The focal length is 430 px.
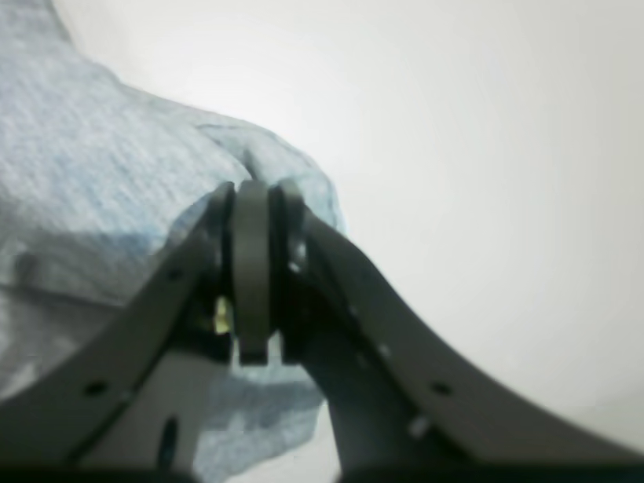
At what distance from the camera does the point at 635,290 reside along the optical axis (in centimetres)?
30.4

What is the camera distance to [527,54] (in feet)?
0.841

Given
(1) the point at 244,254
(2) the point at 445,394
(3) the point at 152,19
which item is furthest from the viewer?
(3) the point at 152,19

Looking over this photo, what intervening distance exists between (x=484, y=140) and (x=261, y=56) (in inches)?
5.29

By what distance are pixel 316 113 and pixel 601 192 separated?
0.653 feet

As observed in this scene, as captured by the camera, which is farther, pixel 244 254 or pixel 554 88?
pixel 554 88

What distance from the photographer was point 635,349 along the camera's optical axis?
30.8 cm

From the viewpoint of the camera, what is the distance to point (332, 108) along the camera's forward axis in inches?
8.49

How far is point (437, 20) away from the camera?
0.763 feet

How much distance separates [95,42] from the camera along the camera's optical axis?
17.4 cm

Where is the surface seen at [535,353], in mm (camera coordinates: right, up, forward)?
(131, -69, 276)

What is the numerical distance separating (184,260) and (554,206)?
0.255 meters

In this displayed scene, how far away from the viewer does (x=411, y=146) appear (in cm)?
23.4

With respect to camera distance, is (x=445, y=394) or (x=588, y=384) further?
(x=588, y=384)

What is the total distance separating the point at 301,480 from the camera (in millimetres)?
226

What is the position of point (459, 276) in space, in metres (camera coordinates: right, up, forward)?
(0.078, -0.020, 0.252)

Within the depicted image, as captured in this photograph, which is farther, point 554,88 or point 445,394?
point 554,88

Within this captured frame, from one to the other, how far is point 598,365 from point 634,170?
0.131 m

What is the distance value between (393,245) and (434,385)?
178mm

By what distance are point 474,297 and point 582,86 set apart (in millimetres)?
147

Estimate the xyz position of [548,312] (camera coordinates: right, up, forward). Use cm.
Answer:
(14.0, -4.4, 27.7)

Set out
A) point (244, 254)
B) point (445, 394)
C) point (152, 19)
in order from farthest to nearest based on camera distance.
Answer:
point (152, 19), point (244, 254), point (445, 394)

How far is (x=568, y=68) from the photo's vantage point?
0.881 ft
